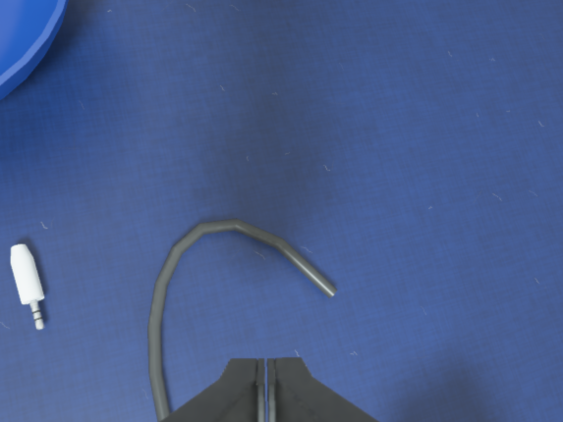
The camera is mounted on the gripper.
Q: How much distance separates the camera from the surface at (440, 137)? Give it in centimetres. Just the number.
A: 31.2
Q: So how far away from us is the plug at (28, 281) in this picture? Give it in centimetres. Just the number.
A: 22.7
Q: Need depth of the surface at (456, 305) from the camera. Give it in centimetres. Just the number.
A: 28.3
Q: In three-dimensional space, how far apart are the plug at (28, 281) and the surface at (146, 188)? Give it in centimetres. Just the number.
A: 7.3
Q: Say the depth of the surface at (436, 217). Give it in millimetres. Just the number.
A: 296
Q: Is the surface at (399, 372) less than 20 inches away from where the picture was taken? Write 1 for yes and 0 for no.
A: 1
